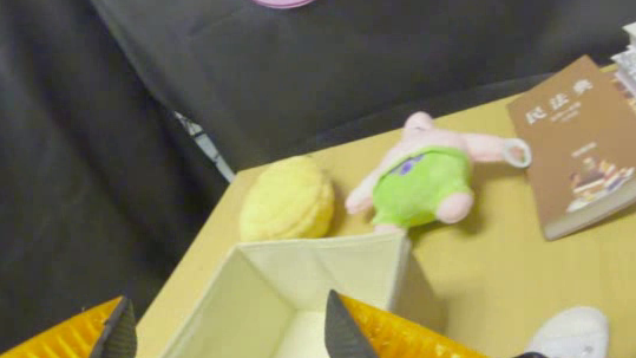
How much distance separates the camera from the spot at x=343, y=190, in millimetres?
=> Depth: 681 millimetres.
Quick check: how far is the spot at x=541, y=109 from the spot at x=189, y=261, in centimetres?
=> Around 68.9 centimetres, point to point.
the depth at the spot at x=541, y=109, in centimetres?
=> Around 50.8 centimetres.
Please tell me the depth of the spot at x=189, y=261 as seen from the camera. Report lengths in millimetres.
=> It's 710 millimetres away.
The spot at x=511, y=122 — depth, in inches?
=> Close to 23.1 inches.
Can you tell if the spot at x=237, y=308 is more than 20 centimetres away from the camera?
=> Yes
